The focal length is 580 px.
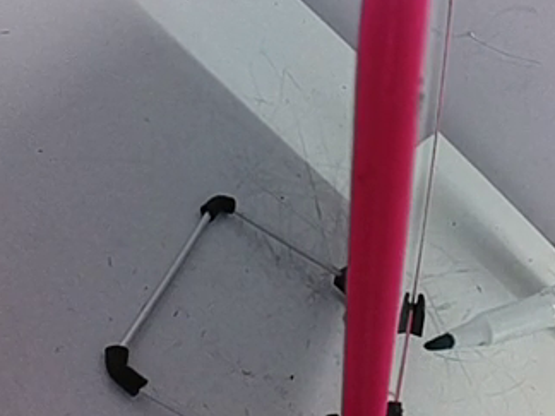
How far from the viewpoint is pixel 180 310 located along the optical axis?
1.034 feet

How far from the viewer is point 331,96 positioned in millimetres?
580

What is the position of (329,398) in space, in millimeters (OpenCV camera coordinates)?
(29, 114, 338)

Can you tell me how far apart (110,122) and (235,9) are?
0.847 feet

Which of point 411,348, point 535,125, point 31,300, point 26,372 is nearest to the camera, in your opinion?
point 26,372

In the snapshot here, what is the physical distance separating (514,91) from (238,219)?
0.449 m

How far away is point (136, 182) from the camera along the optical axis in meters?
0.353

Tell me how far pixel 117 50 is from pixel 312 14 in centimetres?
33.5

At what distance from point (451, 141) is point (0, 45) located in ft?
1.835

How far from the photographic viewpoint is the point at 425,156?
630 mm

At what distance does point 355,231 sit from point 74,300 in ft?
0.809

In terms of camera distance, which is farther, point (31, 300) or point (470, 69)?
point (470, 69)

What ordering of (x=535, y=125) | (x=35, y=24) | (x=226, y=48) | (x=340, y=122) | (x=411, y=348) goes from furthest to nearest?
(x=535, y=125)
(x=340, y=122)
(x=226, y=48)
(x=411, y=348)
(x=35, y=24)

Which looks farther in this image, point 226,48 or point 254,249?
point 226,48

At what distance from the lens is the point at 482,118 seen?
0.699 metres

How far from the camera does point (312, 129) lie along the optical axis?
52.0 cm

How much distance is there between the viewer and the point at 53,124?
33.8 cm

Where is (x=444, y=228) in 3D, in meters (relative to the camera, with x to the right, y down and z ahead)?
(0.162, 0.021, 0.552)

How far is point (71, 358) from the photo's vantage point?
0.848ft

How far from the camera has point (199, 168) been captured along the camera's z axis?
1.302ft

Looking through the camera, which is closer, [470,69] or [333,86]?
[333,86]

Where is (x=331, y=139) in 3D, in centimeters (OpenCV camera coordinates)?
(4.9, -6.2, 52.8)

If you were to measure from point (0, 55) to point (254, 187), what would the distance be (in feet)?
0.649
